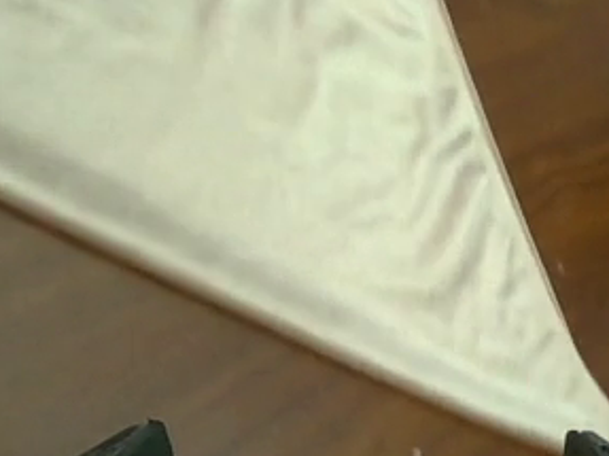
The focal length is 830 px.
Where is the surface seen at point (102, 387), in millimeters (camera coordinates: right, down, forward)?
(-80, 64, 337)

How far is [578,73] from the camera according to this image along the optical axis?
0.555 meters

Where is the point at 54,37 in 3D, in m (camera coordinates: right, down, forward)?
(-0.101, -0.077, 0.363)

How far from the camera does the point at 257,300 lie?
38.2 cm

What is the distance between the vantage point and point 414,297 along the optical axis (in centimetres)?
43.3

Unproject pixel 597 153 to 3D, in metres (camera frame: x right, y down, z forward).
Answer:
(0.199, -0.051, 0.548)

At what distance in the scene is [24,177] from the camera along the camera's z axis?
34.1 cm

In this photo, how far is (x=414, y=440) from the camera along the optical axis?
0.412 m

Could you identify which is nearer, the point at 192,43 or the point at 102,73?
the point at 102,73

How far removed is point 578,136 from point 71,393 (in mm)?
366

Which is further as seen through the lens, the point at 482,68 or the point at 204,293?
the point at 482,68

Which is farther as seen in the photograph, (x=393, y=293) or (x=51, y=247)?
(x=393, y=293)

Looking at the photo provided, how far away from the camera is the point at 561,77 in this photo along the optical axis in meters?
0.544

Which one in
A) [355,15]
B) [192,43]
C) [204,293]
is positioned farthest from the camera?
[355,15]

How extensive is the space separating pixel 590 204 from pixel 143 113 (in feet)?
0.995

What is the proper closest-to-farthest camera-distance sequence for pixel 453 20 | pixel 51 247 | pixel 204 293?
pixel 51 247
pixel 204 293
pixel 453 20

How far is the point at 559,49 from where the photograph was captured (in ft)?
1.802

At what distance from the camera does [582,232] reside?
0.522 m

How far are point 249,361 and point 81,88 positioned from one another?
135 mm

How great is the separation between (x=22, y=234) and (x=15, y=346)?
4.4 centimetres

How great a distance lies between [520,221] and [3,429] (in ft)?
1.014

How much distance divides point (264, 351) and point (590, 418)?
22.5 cm

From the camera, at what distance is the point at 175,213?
372 mm
